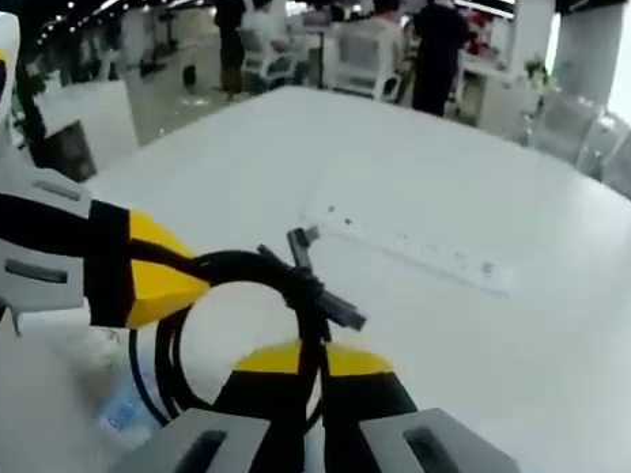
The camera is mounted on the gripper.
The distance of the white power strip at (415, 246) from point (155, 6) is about 577 cm.
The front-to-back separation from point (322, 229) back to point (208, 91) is 329 cm.
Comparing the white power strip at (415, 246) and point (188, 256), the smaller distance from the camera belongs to point (188, 256).
